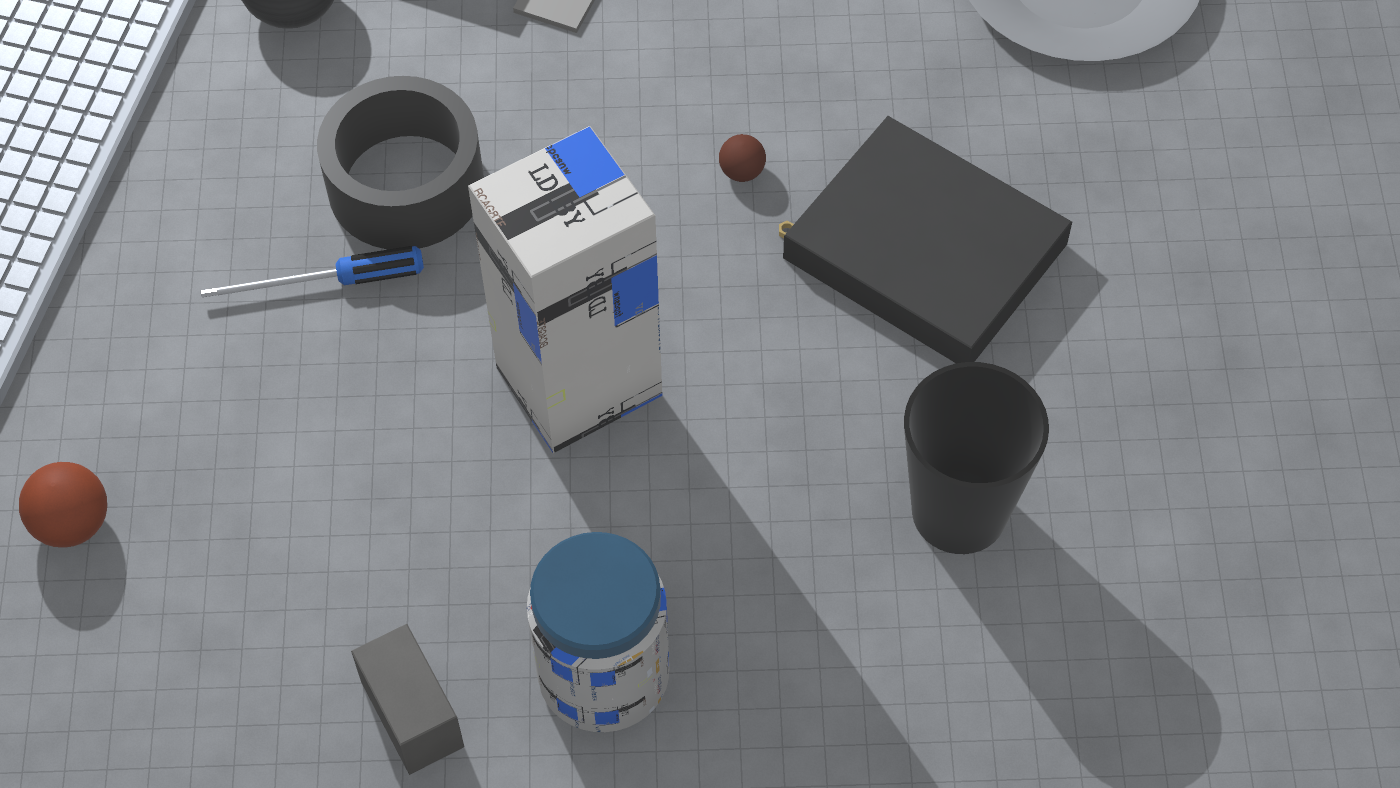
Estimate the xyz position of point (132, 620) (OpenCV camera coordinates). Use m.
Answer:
(-0.320, 0.128, 1.342)

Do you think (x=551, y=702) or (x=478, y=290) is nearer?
(x=551, y=702)

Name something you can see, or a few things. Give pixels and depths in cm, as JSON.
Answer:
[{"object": "cup", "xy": [971, 445], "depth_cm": 136.0}]

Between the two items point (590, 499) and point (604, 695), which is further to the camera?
point (590, 499)

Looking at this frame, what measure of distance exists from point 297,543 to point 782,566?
0.279 metres

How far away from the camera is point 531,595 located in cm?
122.7

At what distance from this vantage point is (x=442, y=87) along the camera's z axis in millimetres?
1469

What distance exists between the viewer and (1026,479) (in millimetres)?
1284

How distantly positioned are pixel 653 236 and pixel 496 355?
0.181m

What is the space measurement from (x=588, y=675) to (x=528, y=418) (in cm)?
22.2

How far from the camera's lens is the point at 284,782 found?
1.293 m

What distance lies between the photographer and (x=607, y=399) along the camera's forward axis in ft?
4.521

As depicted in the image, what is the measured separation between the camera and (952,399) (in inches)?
52.13

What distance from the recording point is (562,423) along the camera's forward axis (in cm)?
137.1

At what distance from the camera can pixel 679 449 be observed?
1.395 meters

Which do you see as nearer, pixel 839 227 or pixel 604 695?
pixel 604 695

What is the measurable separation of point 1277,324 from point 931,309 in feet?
0.699

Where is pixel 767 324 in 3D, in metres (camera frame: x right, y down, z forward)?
(0.041, -0.042, 1.438)
